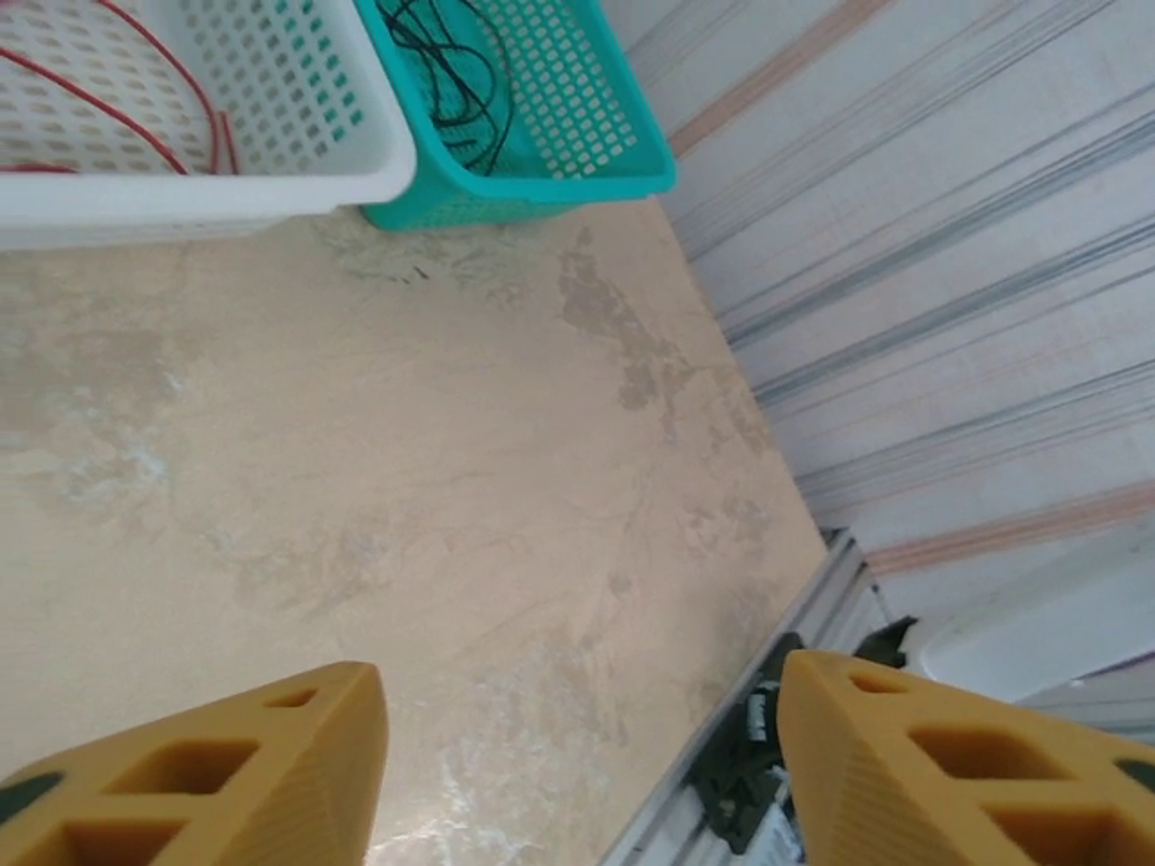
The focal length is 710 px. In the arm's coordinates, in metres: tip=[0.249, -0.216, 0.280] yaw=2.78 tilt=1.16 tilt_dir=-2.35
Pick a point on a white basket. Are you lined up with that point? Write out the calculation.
White basket: pixel (295, 73)
Spot straight below the gripper: (86, 782)
Error right in the image ≈ -0.027 m, ignoring height (the point only appears right of the landing spot because of the viewpoint)
Error up in the image ≈ 0.323 m
Image right, in the arm's axes = (cos(yaw), sin(yaw)) = (cos(2.78), sin(2.78)) = (-0.935, 0.354)
Image up, in the arm's axes = (-sin(yaw), cos(yaw)) = (-0.354, -0.935)
Move = error right × image right + error up × image up = -0.027 × (-0.935, 0.354) + 0.323 × (-0.354, -0.935) = (-0.089, -0.312) m
Target = tip + move = (0.249, -0.216) + (-0.089, -0.312) = (0.160, -0.528) m
Length of the move = √((-0.089)² + (-0.312)²) = 0.324 m
Lined up (within 0.02 m)? 0.324 ≥ 0.02, so no
